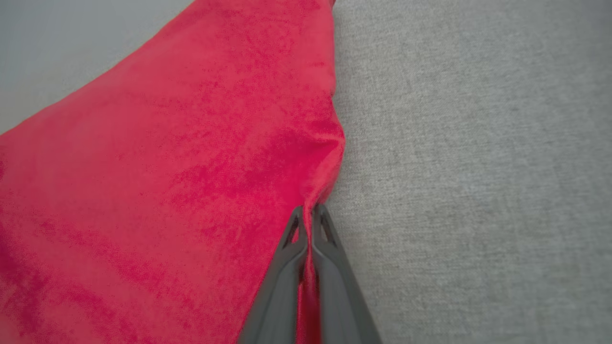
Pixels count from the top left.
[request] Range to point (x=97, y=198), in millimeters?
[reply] about 135 millimeters
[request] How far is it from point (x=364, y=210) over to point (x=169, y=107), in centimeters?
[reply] about 13.1 centimeters
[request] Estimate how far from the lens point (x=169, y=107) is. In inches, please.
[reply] about 5.8 inches
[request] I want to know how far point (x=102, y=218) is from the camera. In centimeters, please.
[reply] about 13.1 centimeters
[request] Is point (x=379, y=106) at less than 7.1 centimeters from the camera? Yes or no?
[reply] no
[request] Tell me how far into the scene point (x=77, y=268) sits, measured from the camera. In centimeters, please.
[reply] about 12.4 centimeters
